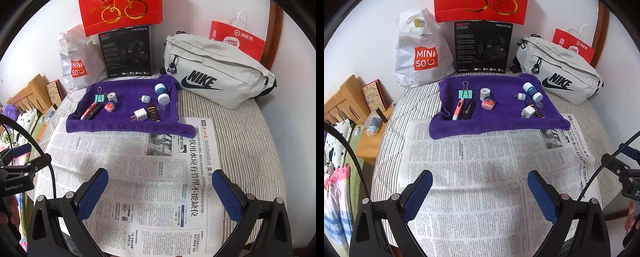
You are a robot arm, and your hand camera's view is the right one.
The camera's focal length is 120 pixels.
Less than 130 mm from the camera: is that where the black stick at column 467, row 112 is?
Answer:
no
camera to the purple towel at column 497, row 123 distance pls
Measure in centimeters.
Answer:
The camera is 27.9 cm from the purple towel at column 497, row 123.
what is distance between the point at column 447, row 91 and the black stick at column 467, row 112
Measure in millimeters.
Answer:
Somewhere around 108 mm.
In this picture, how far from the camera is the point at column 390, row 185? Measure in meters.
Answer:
About 0.215 m from the camera.
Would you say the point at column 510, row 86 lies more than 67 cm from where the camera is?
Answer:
no
